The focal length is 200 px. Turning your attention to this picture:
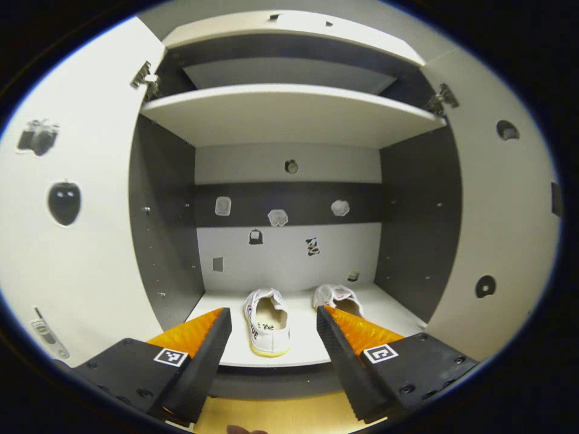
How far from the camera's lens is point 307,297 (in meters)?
0.46

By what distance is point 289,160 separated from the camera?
45.4 centimetres

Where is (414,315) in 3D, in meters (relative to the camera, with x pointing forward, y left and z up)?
(0.301, -0.280, -0.239)

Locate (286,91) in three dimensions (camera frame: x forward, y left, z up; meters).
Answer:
(0.205, -0.001, 0.187)

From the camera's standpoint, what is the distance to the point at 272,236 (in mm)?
470

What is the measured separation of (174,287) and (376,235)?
0.51m

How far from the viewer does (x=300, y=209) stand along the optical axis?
0.47 metres

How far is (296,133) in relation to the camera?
378mm

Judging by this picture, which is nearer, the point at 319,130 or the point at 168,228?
the point at 168,228

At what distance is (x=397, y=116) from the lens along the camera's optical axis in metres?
0.25

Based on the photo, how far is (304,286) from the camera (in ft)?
1.63

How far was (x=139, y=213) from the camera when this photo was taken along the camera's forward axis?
0.661ft

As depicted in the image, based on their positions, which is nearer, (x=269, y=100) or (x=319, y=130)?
(x=269, y=100)

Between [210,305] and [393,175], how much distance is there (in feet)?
1.87

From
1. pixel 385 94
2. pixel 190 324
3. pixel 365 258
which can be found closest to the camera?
pixel 190 324

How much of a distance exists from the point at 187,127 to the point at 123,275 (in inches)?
11.76

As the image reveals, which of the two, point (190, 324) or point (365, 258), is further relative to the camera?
point (365, 258)

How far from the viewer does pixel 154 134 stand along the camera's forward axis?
226 mm

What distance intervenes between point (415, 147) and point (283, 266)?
44.9cm

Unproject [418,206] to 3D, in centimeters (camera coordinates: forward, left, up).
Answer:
(33.1, -26.7, 2.5)

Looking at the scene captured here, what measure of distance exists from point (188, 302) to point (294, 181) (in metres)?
0.40

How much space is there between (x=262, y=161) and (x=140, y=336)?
460 millimetres

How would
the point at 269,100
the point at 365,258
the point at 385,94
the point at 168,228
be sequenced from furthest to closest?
the point at 365,258, the point at 385,94, the point at 168,228, the point at 269,100
